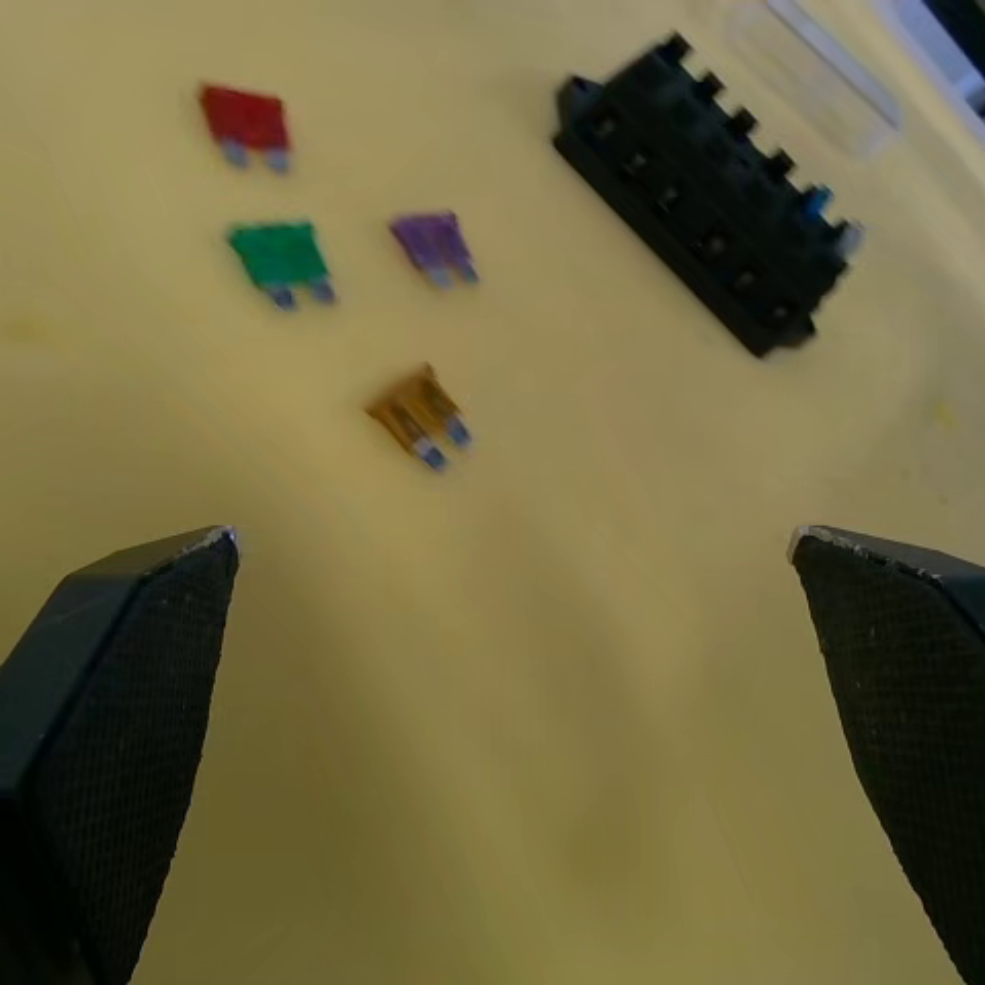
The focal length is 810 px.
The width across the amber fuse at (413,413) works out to 1.8cm.
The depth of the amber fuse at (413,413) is 16.6cm.
